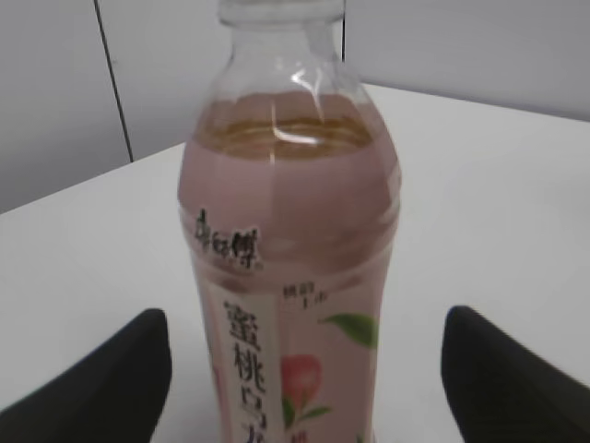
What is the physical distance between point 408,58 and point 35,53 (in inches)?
18.90

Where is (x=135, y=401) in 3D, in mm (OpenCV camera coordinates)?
(-34, 41, 97)

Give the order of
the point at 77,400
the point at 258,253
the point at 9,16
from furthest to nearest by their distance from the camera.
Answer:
the point at 9,16
the point at 258,253
the point at 77,400

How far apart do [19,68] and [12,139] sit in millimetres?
72

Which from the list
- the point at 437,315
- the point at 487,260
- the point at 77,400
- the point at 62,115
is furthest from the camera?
the point at 62,115

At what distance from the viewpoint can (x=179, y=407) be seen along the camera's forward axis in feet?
0.75

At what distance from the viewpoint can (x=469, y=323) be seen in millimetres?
106

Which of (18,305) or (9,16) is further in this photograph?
(9,16)

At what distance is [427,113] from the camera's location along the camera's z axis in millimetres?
579

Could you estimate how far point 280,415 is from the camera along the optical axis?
129 millimetres

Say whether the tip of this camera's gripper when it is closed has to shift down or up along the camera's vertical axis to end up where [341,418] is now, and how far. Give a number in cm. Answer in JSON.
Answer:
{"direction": "down", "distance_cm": 2.8}

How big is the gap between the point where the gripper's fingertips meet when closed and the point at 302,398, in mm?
19

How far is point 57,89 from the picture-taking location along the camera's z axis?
0.47 metres

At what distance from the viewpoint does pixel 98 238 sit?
360 millimetres

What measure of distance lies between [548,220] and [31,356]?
376 millimetres

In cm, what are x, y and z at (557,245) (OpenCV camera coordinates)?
(19.3, 2.9, 33.7)

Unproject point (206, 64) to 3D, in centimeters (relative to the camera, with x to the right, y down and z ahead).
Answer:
(-11.3, -18.0, 57.6)

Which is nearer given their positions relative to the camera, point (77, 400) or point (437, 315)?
point (77, 400)

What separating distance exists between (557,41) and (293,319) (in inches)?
23.14

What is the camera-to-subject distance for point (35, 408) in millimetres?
75

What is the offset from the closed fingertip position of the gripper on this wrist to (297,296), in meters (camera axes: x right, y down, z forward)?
(-0.002, -0.014, -0.011)

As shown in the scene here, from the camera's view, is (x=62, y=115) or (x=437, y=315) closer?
(x=437, y=315)

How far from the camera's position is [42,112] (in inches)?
18.51

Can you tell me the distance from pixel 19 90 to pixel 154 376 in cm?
43.9

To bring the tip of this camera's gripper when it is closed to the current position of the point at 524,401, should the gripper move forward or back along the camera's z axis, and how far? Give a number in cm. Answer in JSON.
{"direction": "back", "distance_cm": 3.8}

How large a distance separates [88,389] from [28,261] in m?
0.30

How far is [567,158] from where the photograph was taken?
45.9cm
